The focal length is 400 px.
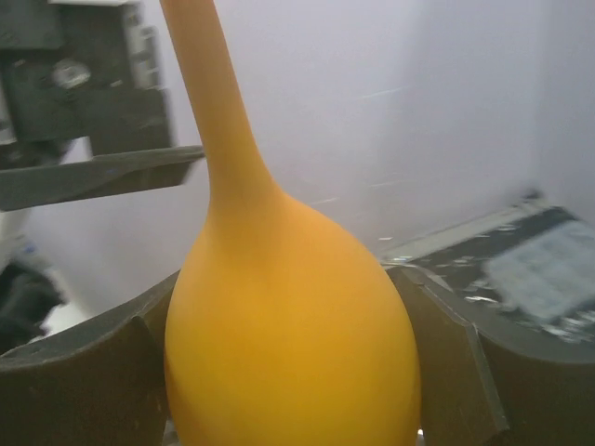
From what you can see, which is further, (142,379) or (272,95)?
(272,95)

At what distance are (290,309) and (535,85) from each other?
88.4 cm

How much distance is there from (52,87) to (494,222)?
839 millimetres

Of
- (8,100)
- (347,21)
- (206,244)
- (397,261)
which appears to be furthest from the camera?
(397,261)

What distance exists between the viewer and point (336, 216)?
0.855 m

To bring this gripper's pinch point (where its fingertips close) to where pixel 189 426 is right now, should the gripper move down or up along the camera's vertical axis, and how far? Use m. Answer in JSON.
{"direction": "down", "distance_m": 0.026}

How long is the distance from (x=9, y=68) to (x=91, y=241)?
61.3cm

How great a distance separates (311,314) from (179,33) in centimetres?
5.6

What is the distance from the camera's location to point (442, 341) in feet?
0.343

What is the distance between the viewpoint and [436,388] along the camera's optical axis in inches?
4.27

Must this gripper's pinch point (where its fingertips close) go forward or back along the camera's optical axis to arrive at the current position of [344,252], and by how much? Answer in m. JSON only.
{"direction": "back", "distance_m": 0.057}

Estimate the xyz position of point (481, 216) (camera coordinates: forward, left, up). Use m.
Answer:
(0.920, -0.424, 0.014)

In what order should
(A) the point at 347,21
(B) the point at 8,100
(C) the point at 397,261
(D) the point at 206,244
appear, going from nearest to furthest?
(D) the point at 206,244
(B) the point at 8,100
(A) the point at 347,21
(C) the point at 397,261

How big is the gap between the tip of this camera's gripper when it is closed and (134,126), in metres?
0.154

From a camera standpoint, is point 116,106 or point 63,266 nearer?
point 116,106

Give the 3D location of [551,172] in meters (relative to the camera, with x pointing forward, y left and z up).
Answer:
(0.833, -0.536, 0.106)

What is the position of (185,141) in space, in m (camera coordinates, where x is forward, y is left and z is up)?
(0.704, 0.194, 0.141)

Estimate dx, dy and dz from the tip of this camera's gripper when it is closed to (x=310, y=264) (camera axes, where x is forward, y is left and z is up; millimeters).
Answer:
(-64, -8, 10)

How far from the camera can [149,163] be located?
0.198 meters

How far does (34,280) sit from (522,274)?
725mm

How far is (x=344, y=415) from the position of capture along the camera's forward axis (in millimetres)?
82

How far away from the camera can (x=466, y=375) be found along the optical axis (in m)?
0.091

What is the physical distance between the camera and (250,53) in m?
0.647

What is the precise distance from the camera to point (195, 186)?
752 mm

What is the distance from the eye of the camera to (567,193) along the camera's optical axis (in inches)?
31.60

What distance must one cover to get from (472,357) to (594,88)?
77.6 cm

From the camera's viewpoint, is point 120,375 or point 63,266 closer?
point 120,375
